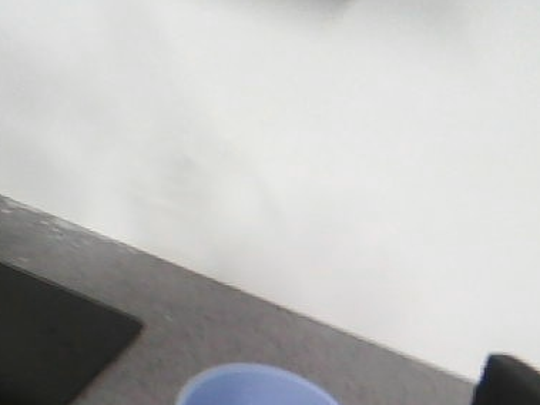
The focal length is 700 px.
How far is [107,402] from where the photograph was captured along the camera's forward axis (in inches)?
17.03

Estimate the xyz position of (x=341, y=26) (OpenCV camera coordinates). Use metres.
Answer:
(0.049, -0.121, 0.493)

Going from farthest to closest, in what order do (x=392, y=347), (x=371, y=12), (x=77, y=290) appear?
(x=392, y=347) > (x=77, y=290) > (x=371, y=12)

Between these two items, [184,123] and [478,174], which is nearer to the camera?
[478,174]

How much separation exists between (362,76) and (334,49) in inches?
1.08

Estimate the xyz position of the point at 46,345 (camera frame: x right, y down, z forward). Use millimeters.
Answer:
(-149, 95, 456)

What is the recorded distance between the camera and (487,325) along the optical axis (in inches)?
21.11

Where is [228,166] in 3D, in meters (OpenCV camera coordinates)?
(-0.033, -0.029, 0.555)

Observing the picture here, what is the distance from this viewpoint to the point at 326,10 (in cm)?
49.2

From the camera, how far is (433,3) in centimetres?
47.0

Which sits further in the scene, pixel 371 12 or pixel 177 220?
pixel 177 220

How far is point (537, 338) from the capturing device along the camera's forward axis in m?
0.528

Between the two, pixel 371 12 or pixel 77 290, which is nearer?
pixel 371 12

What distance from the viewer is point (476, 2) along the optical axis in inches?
18.20

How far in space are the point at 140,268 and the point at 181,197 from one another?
0.068 m

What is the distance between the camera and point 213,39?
1.719 feet

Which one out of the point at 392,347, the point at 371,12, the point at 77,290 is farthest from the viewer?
the point at 392,347

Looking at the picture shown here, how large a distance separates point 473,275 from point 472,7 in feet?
0.618

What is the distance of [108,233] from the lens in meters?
0.615

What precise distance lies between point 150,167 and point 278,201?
0.371 feet

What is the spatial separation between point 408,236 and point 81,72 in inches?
11.42

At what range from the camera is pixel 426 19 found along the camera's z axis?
47.5 centimetres

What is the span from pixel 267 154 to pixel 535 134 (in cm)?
18.6
